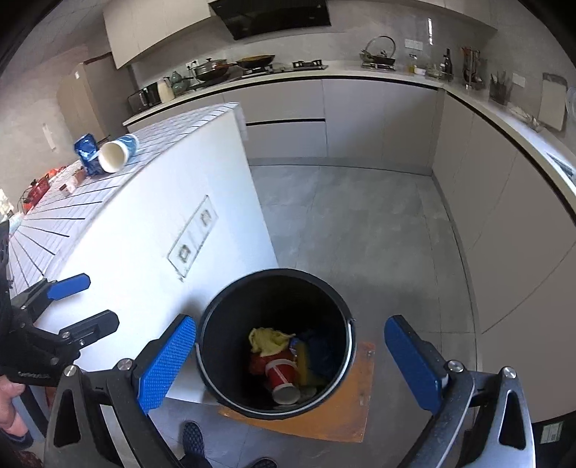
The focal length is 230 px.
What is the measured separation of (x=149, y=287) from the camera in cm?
34.3

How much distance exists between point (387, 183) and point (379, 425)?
1548 millimetres

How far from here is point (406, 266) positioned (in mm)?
1080

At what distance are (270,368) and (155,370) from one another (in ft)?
1.274

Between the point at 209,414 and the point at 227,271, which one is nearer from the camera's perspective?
the point at 227,271

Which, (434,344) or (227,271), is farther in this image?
(434,344)

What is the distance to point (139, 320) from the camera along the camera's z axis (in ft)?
1.020

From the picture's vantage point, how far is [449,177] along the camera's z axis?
3.899ft

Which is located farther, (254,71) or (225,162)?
(254,71)

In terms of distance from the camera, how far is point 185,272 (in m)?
0.445

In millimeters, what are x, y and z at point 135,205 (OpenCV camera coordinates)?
(-236, -48, 292)

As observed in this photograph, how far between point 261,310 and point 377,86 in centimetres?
153.8

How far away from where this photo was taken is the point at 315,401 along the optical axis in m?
0.224

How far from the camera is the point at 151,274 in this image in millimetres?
348

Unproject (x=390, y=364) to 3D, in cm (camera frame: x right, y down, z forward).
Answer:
(43.3, 53.9, 76.5)

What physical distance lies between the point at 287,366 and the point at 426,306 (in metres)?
0.853

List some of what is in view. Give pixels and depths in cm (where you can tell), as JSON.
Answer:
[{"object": "wooden board", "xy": [342, 413], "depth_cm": 37.5}, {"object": "yellow cloth", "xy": [267, 340], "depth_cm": 42.6}, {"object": "blue packet", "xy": [86, 148]}, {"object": "black bin", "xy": [228, 303], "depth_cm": 36.4}, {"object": "white tiled island", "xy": [102, 203], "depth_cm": 27.0}, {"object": "red paper cup", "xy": [281, 378], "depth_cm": 35.3}]

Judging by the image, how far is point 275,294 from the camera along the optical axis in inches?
15.88
